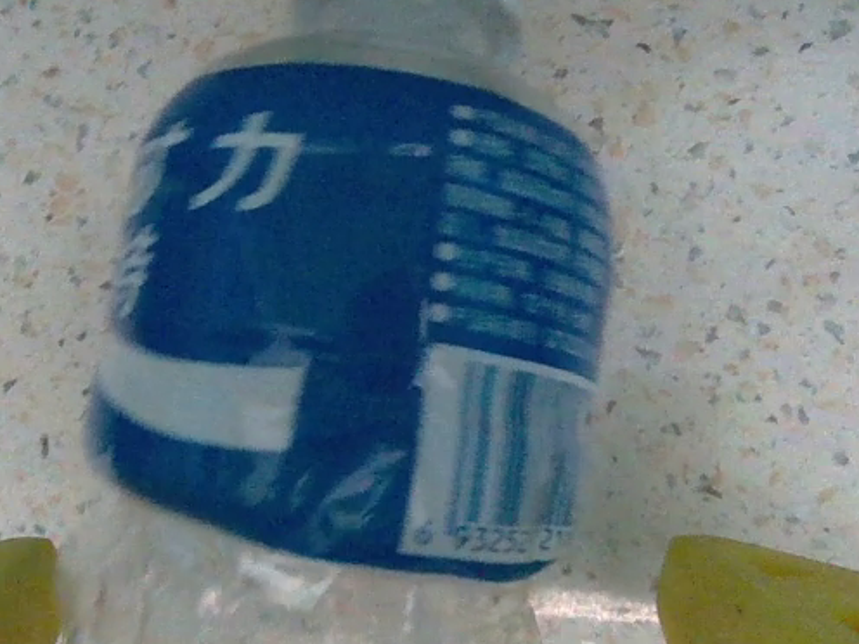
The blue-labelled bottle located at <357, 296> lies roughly 2 inches from the fingertips.
